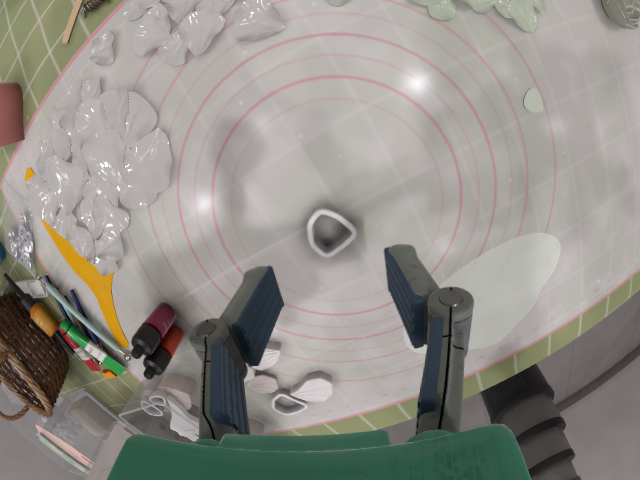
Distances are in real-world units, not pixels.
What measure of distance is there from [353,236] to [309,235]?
2.7cm

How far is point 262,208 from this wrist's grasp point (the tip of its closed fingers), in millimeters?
83

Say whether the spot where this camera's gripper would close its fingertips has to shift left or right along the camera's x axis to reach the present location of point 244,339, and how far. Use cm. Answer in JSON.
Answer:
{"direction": "left", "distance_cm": 3.2}

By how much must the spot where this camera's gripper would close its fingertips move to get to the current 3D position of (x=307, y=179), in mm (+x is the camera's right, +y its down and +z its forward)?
(-12, -58, 50)

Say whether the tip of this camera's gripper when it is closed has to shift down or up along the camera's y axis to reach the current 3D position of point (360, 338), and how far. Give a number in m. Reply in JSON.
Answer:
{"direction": "down", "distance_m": 0.057}

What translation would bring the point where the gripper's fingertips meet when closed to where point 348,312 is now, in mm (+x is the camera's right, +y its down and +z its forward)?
(16, 32, 89)

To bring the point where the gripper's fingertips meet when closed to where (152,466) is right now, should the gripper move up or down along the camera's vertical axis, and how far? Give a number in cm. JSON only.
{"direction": "down", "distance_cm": 1.8}

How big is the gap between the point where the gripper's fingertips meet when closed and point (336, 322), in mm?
103

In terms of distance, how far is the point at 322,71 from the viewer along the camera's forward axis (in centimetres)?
14.8

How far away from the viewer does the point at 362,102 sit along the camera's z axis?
0.505 ft

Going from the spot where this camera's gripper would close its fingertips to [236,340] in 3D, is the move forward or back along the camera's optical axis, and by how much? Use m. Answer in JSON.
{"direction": "back", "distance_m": 0.026}

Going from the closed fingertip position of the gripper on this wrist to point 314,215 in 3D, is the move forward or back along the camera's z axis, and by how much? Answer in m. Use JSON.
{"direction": "forward", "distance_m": 0.048}

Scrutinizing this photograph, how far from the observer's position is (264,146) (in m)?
0.17

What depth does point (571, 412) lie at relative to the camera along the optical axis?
4.387 ft

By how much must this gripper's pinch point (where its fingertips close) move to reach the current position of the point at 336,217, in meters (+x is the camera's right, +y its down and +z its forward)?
(0.005, -0.035, 0.048)

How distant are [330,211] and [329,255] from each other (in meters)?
0.03

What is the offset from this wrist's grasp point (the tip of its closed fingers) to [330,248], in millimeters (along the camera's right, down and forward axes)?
(2, -16, 62)

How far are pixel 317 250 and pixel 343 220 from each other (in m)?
0.03

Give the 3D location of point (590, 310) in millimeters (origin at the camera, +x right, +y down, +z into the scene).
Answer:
(280, 73, 208)

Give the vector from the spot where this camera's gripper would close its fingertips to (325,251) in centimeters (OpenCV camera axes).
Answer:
(-0.1, -1.4, 6.0)
